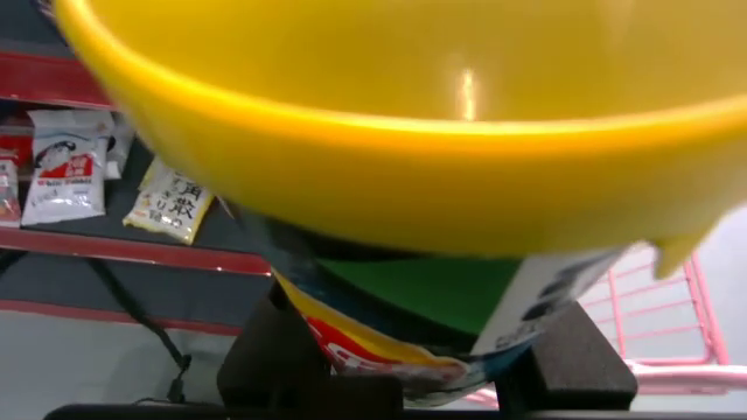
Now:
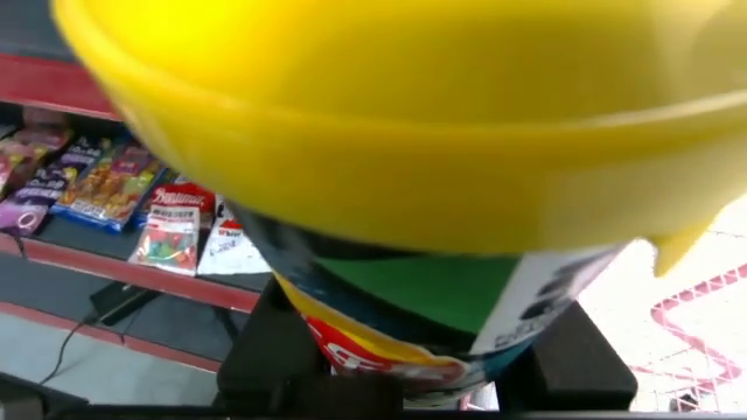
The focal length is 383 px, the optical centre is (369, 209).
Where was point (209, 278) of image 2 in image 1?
[36, 227]
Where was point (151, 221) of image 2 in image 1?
out of view
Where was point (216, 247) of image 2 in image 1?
[38, 198]
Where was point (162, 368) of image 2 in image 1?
[42, 322]
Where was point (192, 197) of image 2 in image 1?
[5, 151]
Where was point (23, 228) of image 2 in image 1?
out of view
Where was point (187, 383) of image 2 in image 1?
[71, 332]
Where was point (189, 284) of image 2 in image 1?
[17, 235]
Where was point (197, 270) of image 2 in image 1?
[22, 221]
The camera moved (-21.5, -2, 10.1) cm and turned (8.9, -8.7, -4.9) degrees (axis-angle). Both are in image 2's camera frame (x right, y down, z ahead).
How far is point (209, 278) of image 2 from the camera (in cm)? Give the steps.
In image 1: (36, 227)
Lens distortion: small
With the camera's turn undone = (36, 227) rotated by (-8.9, 8.7, 4.9) degrees = (121, 259)
Disparity in x = 121 - 209 = -88 px
Pixels from centre = 121 - 369 = -248 px
Depth = (focal length * move right - pixels from centre * move ahead) / disparity = (383 * (-21.5) - (-248) * 10.1) / (-88) = (-8234.5 - (-2504.8)) / (-88) = -5729.7 / (-88) = 65.1 cm
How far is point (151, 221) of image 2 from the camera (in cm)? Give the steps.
In image 1: out of view, so can't triangulate
Estimated depth: about 68.8 cm
